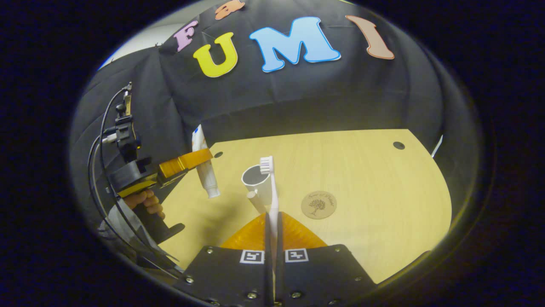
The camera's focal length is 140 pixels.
[INFO] point [191, 248] depth (from camera): 27 centimeters
[INFO] depth margin point [224, 94] over point [198, 206]: 26 centimeters
[INFO] distance between point [340, 205] and point [227, 252]: 33 centimeters
[INFO] depth of point [272, 222]: 13 centimeters
[INFO] point [340, 205] camera depth: 31 centimeters
[INFO] point [176, 80] camera depth: 69 centimeters
